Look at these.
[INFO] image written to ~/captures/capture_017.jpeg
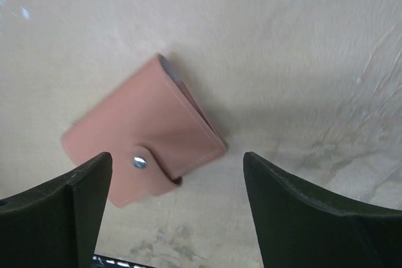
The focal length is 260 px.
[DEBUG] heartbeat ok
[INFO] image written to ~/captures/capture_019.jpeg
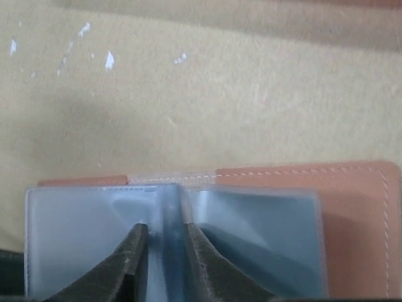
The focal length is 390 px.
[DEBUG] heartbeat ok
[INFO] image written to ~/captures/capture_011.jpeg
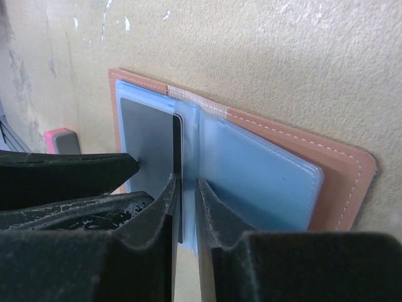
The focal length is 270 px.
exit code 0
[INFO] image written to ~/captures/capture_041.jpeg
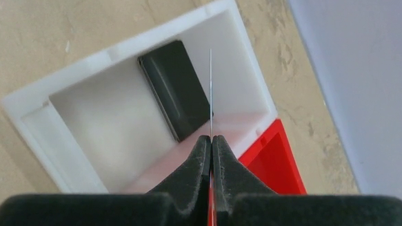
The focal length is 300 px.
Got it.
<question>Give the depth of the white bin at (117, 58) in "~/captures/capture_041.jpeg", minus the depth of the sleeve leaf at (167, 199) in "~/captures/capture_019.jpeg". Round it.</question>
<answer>1 inch</answer>
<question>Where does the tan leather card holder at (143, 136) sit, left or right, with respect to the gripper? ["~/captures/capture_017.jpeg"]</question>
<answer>left</answer>
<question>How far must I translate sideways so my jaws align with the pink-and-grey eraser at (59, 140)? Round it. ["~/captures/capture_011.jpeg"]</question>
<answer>left by 5 inches</answer>
